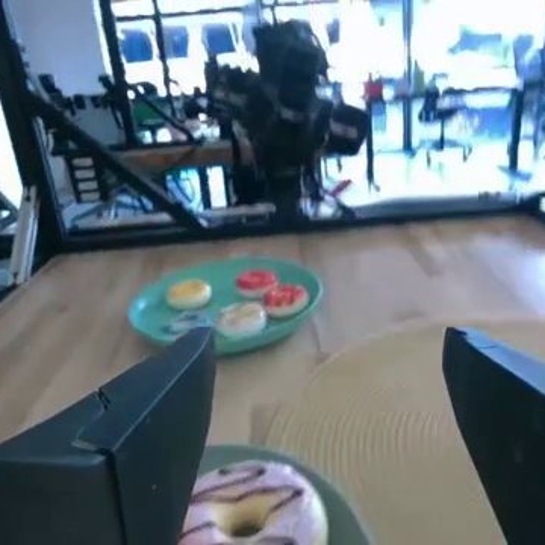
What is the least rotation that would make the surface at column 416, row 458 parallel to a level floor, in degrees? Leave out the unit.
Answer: 1
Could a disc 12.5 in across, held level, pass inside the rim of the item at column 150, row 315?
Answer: No
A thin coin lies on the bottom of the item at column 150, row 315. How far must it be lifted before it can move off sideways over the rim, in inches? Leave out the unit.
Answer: 0.8
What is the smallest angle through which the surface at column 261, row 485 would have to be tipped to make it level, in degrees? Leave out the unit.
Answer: 8
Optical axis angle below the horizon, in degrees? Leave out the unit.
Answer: 23
